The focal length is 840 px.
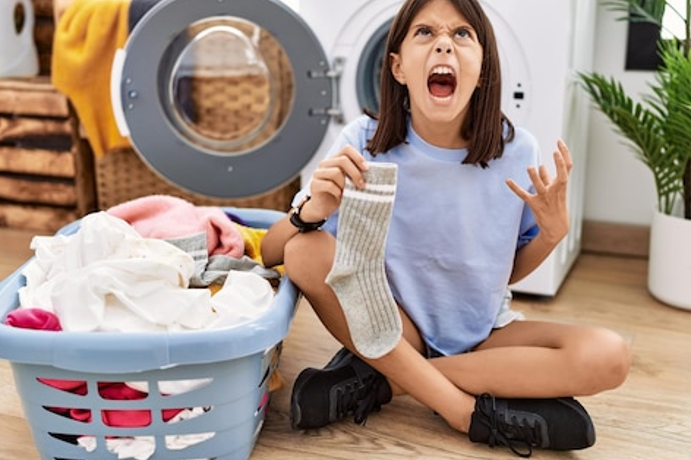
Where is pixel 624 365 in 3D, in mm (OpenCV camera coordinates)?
(410, 199, 1226)

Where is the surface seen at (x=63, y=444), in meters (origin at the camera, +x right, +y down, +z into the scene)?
(-0.38, 0.29, 1.14)

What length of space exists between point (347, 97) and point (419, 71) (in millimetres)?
667

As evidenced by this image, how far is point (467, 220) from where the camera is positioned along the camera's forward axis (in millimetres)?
1299

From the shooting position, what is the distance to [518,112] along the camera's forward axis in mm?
1760

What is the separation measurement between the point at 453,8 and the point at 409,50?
0.29 ft

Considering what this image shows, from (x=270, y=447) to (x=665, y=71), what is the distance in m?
1.16

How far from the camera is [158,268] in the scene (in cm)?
116

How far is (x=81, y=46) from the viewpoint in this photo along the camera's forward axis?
212cm

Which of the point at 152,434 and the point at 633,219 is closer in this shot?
the point at 152,434

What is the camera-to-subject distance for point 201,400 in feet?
3.66

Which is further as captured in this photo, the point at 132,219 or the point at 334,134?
the point at 334,134

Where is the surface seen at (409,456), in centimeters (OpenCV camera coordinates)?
(9, 33, 123)

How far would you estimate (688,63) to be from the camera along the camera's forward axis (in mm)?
1643

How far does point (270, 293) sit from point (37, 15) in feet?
5.64

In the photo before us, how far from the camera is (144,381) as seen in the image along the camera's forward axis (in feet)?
3.59

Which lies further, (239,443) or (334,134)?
(334,134)

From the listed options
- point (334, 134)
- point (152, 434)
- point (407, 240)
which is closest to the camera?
point (152, 434)

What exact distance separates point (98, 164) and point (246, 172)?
57 centimetres

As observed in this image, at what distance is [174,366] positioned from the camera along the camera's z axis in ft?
3.57

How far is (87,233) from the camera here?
1.26m

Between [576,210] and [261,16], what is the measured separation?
2.91 feet

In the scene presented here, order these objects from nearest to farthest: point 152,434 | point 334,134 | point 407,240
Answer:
point 152,434 → point 407,240 → point 334,134
